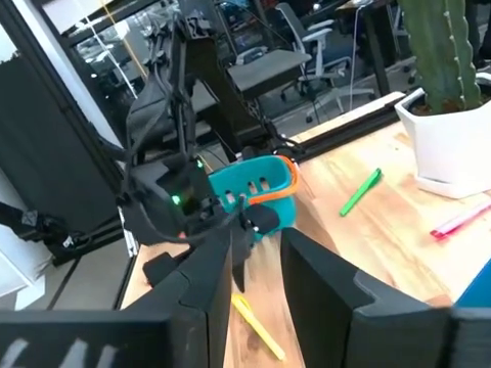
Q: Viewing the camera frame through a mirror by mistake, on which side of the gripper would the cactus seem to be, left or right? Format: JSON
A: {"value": "left"}
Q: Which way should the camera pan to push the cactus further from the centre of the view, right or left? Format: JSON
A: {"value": "left"}
